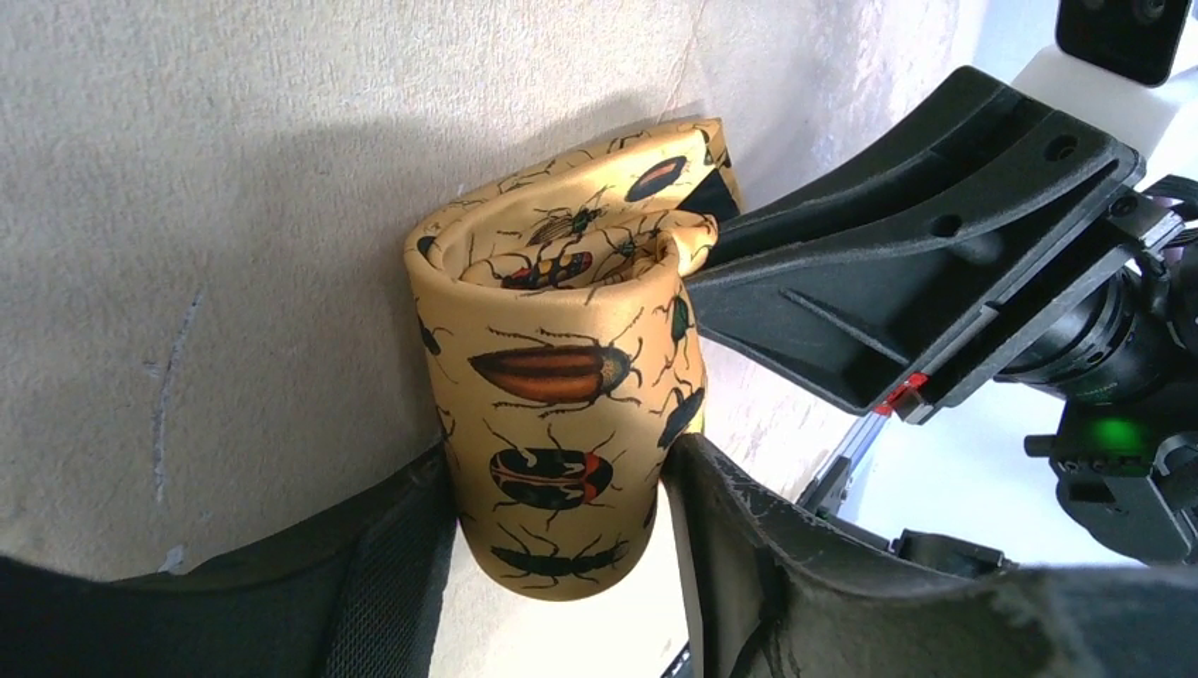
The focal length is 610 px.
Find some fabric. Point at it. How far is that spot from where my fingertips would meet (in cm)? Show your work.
Where the fingertips would meet: at (576, 447), depth ~ 14.8 cm
Fabric: at (551, 260), depth ~ 13.7 cm
Forward = object depth - fingertip depth = 13.7 - 14.8 = -1.1 cm
Right of the fingertips ~ -0.5 cm
Down from the fingertips ~ -4.4 cm
Total distance = sqrt(forward**2 + right**2 + down**2) = sqrt((-1.1)**2 + (-0.5)**2 + (-4.4)**2) = 4.6 cm
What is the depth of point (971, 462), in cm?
69.9
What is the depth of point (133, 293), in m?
0.086
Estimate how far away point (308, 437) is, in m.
0.117
